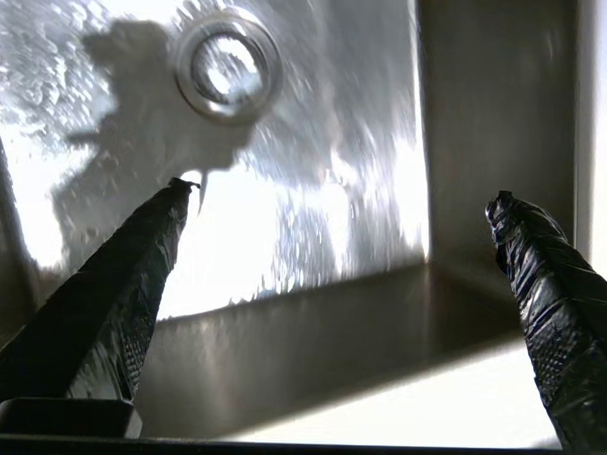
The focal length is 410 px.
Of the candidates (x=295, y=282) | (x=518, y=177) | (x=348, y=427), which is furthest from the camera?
(x=295, y=282)

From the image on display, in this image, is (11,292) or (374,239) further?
(374,239)

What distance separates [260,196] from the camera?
1.615ft

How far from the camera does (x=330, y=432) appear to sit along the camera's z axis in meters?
0.306

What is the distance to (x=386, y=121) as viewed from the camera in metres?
0.522

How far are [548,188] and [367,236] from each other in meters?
0.223

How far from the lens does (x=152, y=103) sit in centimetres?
43.1

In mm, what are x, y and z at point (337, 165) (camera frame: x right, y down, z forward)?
(42, -77, 515)

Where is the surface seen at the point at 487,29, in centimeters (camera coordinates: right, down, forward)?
(17.6, -19.0, 39.9)

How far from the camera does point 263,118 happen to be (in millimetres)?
478

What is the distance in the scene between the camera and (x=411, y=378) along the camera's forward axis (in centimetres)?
32.4

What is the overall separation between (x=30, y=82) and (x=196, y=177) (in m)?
0.179

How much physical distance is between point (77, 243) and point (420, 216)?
1.353 ft

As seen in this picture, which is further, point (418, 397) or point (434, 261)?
point (434, 261)

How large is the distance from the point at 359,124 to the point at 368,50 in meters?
0.086

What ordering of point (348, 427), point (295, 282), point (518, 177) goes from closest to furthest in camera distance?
point (348, 427) < point (518, 177) < point (295, 282)

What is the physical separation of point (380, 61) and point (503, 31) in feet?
0.503

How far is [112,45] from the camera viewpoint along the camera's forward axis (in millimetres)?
406

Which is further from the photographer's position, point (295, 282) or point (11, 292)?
point (295, 282)

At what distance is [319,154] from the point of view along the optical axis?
0.507 m

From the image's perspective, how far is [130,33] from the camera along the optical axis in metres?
0.410

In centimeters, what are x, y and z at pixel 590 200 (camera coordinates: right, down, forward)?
(24.5, -2.3, 35.5)

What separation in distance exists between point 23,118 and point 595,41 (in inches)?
19.67
